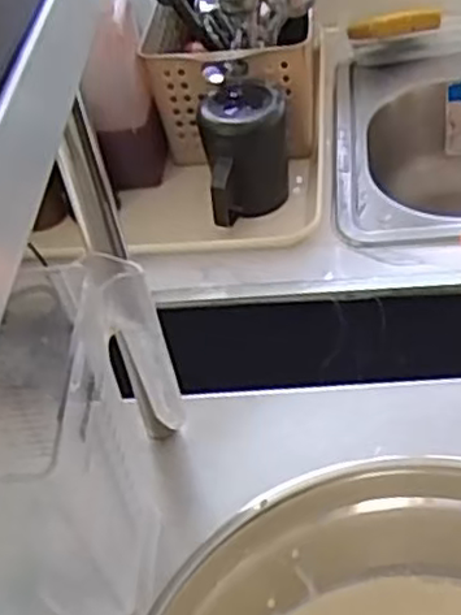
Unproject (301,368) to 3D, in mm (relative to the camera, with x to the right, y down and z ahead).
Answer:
(70, 60, 803)

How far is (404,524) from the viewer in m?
0.442

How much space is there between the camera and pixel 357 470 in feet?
1.383

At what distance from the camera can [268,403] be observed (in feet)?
2.139

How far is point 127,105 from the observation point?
0.835 m

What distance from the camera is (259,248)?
814 mm

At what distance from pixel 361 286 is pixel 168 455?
9.59 inches

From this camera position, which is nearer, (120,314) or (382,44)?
(120,314)

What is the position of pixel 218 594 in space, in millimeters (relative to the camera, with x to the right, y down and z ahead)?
(-6, 147, 419)

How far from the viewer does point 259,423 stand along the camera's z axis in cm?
64.6

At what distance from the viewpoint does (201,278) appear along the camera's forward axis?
0.801 metres

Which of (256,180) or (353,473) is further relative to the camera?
(256,180)

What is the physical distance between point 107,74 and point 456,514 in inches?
21.48

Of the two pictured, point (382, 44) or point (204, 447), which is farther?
point (382, 44)

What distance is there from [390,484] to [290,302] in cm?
35.5

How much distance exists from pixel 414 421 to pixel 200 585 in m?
0.259

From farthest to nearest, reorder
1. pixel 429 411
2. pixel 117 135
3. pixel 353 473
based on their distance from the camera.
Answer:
pixel 117 135, pixel 429 411, pixel 353 473

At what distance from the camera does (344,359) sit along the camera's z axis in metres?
0.796

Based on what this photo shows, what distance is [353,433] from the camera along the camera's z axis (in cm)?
61.7

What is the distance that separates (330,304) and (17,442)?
1.048ft

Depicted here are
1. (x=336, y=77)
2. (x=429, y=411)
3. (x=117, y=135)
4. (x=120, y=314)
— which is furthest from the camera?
(x=336, y=77)

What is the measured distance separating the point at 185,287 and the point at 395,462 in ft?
1.337

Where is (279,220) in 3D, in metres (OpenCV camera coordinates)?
(0.051, -0.086, 0.834)
